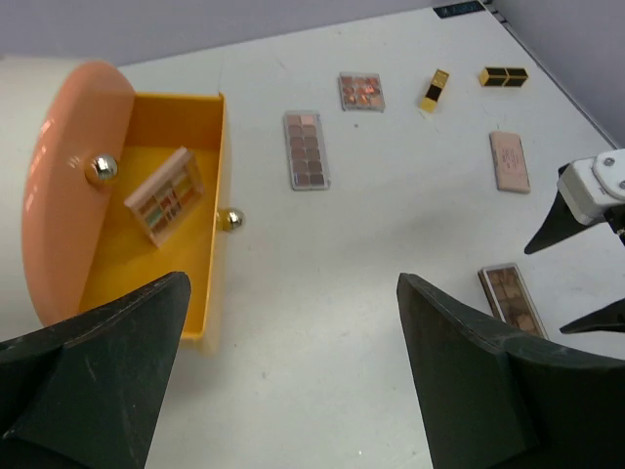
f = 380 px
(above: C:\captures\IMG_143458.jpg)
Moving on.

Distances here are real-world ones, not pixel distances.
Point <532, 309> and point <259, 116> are eighteen inches apart.
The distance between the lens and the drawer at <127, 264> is fourteen inches.
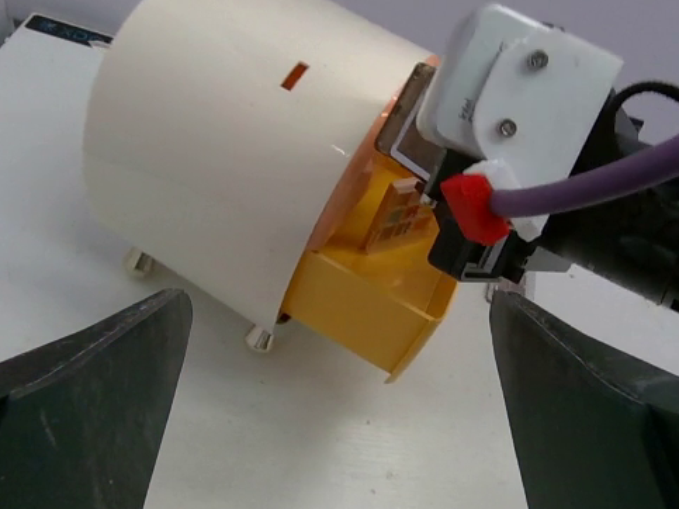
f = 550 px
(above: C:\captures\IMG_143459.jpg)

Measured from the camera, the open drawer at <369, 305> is fourteen inches away.
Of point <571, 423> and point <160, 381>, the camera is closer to point <571, 423>.
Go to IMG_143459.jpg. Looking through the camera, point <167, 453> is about sixteen inches away.
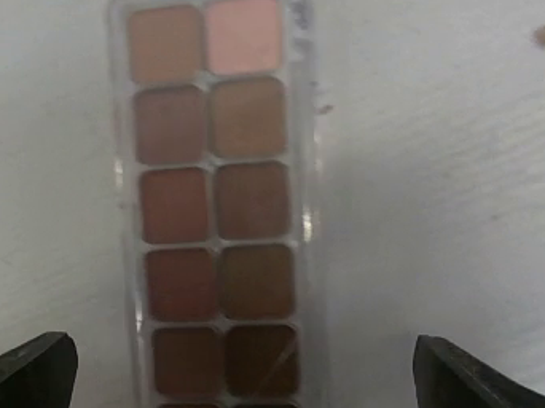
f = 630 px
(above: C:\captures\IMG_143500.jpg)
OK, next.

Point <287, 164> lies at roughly six inches from the camera.
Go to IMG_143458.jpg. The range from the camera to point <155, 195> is twelve inches.
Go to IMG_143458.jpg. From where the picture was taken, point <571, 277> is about twenty inches away.
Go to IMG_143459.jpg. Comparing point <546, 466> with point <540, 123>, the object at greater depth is point <540, 123>.
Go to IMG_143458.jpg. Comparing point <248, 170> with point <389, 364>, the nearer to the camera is point <389, 364>.
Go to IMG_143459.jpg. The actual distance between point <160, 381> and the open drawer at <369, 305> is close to nine inches.
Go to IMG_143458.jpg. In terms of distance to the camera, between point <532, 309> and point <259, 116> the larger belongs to point <259, 116>.
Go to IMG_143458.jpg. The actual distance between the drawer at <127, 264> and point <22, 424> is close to twelve inches.
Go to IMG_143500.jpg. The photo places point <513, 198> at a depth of six inches.
